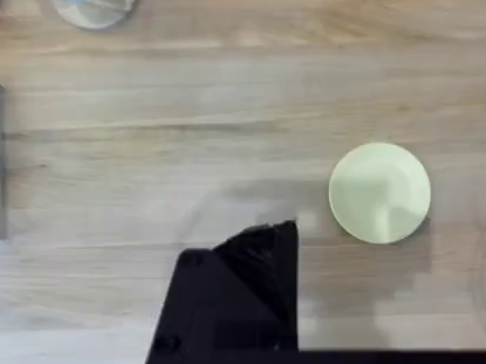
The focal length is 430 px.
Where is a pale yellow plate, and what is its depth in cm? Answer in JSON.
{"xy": [380, 184], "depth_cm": 48.8}
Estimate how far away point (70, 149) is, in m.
0.49
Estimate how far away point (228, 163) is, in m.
0.49
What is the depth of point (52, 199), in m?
0.49
